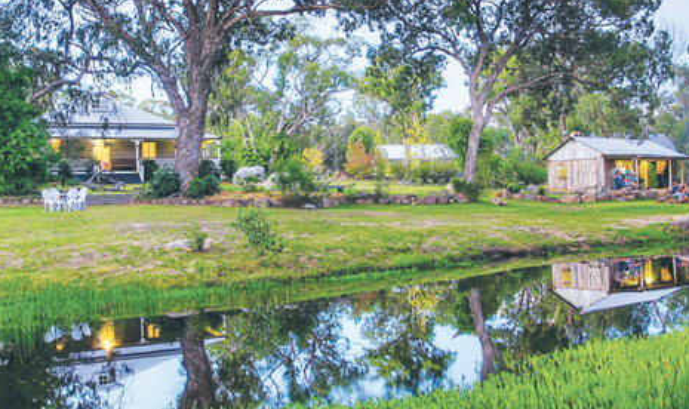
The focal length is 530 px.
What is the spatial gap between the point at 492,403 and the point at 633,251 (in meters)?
12.2

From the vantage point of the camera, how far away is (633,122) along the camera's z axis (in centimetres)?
2732

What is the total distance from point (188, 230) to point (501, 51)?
26.9m

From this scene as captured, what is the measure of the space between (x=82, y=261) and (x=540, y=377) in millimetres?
9024

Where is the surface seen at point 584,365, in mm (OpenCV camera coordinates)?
(2150, 1436, 4808)

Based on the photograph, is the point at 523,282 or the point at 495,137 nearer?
the point at 523,282

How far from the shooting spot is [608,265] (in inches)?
469

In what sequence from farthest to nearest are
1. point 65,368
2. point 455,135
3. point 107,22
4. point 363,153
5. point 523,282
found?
1. point 363,153
2. point 455,135
3. point 107,22
4. point 523,282
5. point 65,368

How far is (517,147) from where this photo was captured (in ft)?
180

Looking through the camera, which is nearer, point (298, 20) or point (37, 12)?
point (37, 12)

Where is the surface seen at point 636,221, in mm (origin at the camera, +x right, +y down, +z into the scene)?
(9642, 555, 17580)

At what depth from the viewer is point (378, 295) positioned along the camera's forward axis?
943cm

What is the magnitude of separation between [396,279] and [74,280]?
596cm

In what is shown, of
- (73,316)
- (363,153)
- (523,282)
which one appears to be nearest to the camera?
(73,316)

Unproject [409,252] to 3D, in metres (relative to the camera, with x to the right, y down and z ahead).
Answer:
(1.53, 1.12, 12.52)

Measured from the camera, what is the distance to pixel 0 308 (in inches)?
313

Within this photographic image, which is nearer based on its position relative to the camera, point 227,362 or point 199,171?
point 227,362

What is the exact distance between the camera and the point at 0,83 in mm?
21228

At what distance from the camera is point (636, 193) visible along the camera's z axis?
2844 cm

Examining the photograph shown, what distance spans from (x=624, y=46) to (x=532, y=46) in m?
4.90

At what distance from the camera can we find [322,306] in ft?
28.4

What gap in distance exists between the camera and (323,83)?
4385cm

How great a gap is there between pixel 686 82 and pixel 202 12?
5108cm
